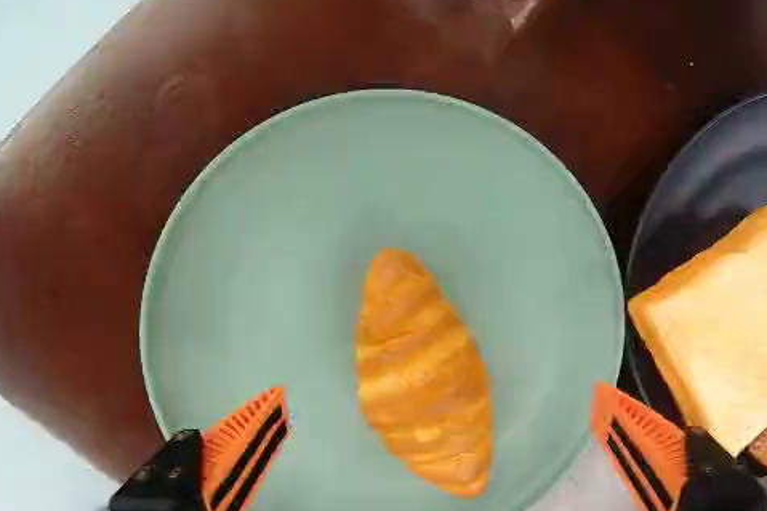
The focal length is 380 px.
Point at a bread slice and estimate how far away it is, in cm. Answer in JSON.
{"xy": [745, 324], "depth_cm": 21.5}
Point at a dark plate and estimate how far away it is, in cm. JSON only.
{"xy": [697, 173], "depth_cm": 23.3}
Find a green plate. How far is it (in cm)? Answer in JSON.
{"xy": [232, 239], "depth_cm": 18.9}
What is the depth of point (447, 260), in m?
0.214
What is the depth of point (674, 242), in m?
0.237
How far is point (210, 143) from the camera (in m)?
0.192
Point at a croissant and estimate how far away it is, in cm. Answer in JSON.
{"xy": [421, 374], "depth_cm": 17.8}
